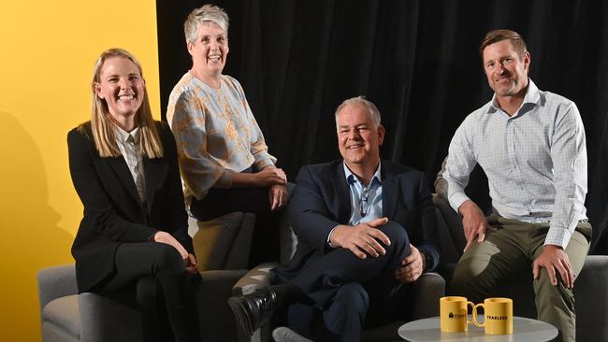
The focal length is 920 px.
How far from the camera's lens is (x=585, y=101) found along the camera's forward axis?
5434 mm

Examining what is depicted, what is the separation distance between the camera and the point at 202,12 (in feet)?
13.9

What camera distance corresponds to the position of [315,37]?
197 inches

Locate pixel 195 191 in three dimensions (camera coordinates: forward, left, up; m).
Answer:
(4.08, 0.48, -0.09)

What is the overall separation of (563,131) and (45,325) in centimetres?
233

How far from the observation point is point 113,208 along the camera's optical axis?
359 cm

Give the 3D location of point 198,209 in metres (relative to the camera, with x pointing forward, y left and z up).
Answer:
(4.13, 0.47, -0.17)

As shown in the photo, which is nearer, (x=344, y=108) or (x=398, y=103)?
(x=344, y=108)

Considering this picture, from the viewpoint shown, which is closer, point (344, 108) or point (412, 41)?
point (344, 108)

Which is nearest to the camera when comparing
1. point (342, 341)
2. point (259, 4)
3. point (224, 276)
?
point (342, 341)

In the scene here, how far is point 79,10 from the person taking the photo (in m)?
4.35

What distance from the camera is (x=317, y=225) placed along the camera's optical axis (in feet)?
11.8

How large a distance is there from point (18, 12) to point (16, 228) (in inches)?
39.1

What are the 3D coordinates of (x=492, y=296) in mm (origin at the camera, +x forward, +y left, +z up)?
(3840, -784, -523)

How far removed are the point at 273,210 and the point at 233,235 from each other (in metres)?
0.22

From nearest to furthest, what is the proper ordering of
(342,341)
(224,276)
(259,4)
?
1. (342,341)
2. (224,276)
3. (259,4)

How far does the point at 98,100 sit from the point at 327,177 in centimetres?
98

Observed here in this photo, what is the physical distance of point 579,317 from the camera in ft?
12.7

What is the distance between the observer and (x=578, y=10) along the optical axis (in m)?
5.39

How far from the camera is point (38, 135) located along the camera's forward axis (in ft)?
14.1

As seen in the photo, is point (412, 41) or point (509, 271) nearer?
point (509, 271)

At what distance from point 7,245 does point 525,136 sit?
239 cm

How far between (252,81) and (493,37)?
4.48 feet
